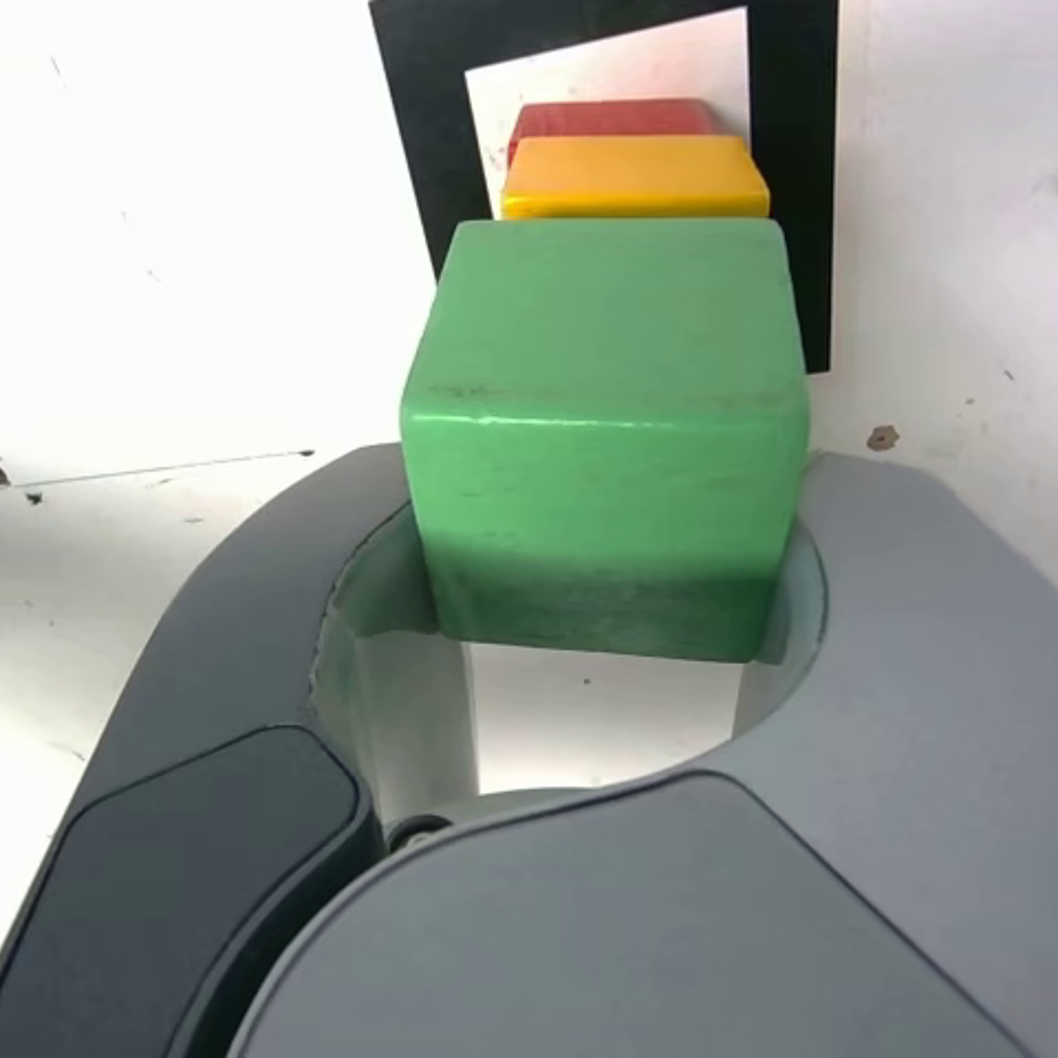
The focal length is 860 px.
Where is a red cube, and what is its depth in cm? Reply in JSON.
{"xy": [613, 120], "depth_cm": 17.7}
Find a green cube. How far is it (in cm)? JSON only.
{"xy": [605, 419], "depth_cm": 8.5}
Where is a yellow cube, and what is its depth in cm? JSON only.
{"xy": [631, 177], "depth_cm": 13.7}
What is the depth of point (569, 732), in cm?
32.2
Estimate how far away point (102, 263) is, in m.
0.236
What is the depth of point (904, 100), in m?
0.186
